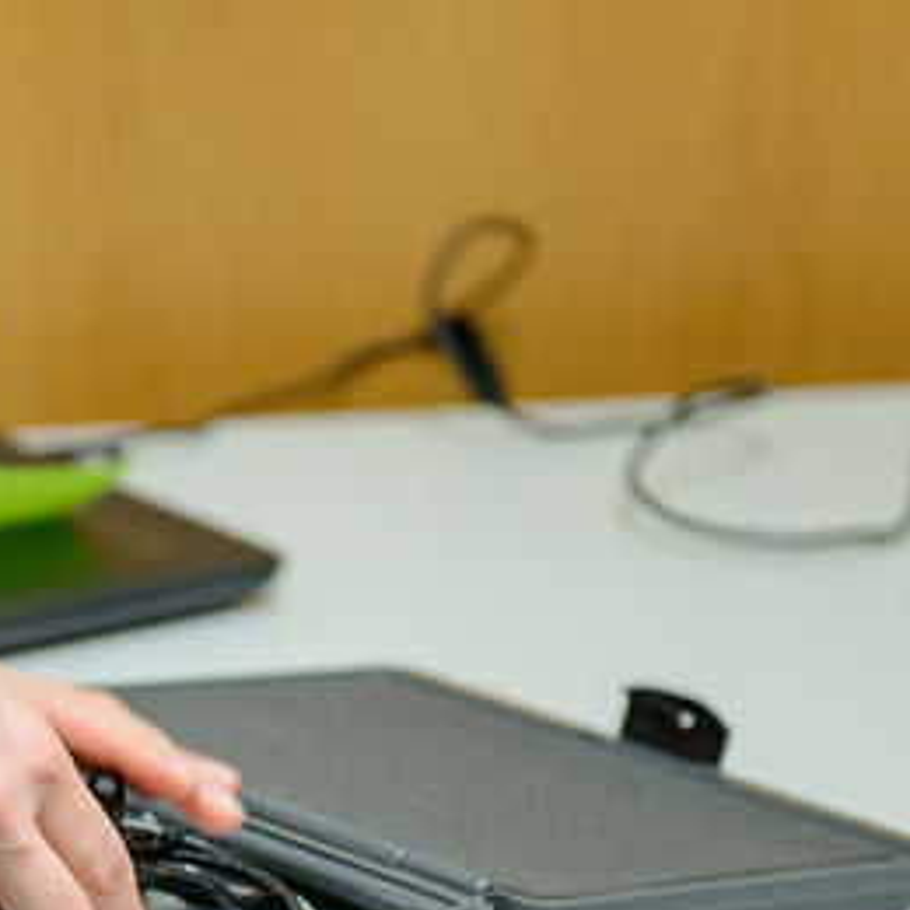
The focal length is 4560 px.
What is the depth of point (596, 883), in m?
1.295
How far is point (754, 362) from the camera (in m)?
1.981
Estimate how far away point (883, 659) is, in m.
1.616
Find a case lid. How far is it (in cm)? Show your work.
Pixel: (537, 817)
Endpoints: (124, 691), (901, 908)
Size in pixels = sqrt((901 - 124)**2 + (908 - 691)**2) = 807 px
Real size ~ 24.0 cm
Depth = focal length * real size / size in pixels = 4560 * 24.0 / 807 = 135.6 cm
